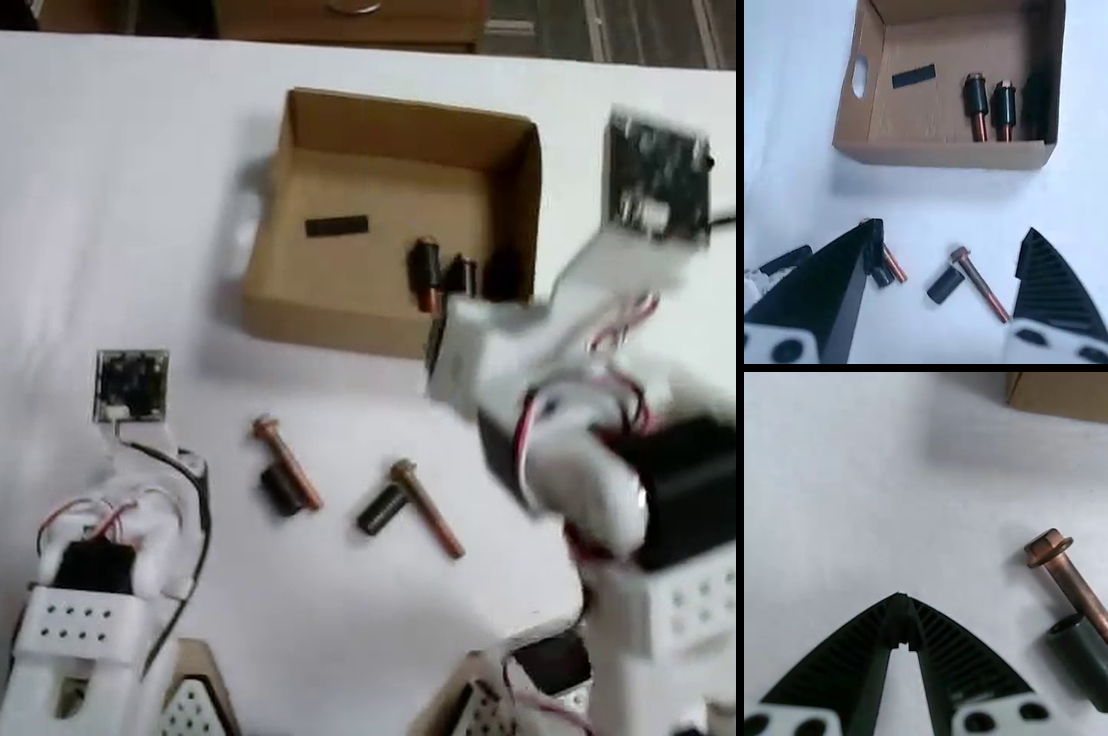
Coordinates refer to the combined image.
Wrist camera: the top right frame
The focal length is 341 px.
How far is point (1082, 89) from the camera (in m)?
0.317
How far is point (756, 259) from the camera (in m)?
0.387
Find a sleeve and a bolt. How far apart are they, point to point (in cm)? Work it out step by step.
Sleeve: pixel (942, 287), depth ≈ 30.4 cm
Bolt: pixel (980, 287), depth ≈ 29.6 cm
Offset across the image ≈ 3.2 cm
Depth offset = 30.4 − 29.6 = 0.8 cm
Straight-line distance = √(offset across the image² + depth offset²) = √(3.2² + 0.8²) = 3.3 cm
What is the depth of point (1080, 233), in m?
0.289
